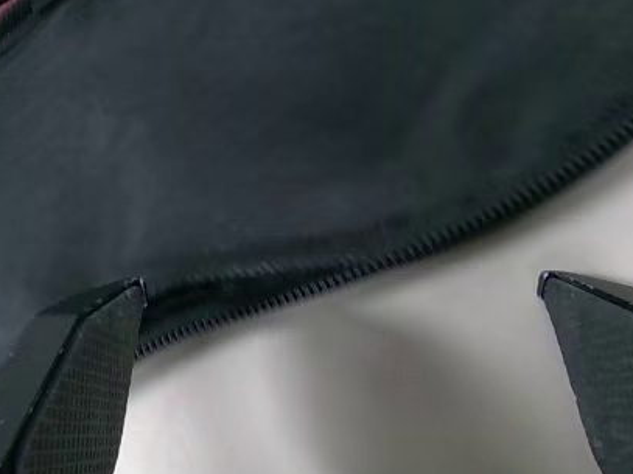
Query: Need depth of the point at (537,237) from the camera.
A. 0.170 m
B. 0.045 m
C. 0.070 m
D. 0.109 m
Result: D. 0.109 m
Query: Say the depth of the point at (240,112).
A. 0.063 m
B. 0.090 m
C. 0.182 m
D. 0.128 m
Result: D. 0.128 m
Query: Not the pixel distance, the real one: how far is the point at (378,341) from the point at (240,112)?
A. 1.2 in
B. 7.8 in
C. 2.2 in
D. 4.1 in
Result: C. 2.2 in
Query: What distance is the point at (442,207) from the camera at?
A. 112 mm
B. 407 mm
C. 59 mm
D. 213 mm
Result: A. 112 mm
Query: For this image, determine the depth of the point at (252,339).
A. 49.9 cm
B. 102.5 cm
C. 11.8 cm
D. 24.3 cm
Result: C. 11.8 cm
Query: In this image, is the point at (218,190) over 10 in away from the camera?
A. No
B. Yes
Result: A. No
